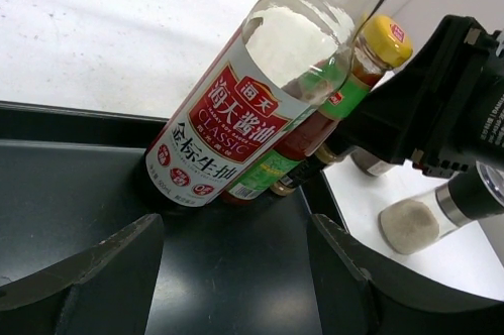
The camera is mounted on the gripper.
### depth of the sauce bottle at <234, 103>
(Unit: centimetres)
21.4cm.

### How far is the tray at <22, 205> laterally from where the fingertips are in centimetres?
13.7cm to the left.

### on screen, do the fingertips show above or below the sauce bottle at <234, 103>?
Below.

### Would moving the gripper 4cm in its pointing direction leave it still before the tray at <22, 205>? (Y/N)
Y.

